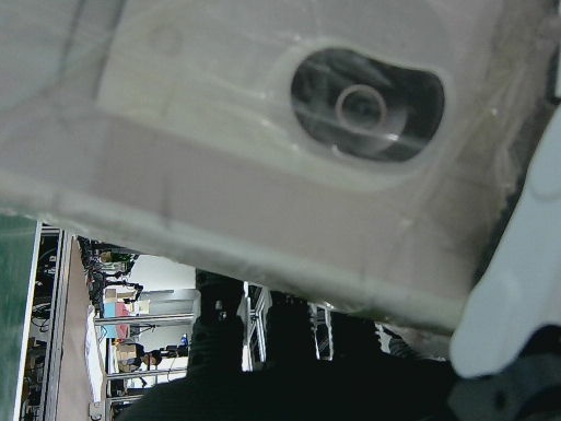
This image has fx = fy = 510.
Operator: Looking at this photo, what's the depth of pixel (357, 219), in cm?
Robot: I'd say 11.8cm.
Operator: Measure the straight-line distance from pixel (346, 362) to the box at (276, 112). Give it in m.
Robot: Approximately 0.062m.
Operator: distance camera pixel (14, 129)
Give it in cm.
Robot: Roughly 11.3cm from the viewpoint.
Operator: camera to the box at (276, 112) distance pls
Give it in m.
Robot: The depth is 0.118m.
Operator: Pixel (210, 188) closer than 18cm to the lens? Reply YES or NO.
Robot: YES.
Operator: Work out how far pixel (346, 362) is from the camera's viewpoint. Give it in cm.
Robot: It's 12.3cm away.
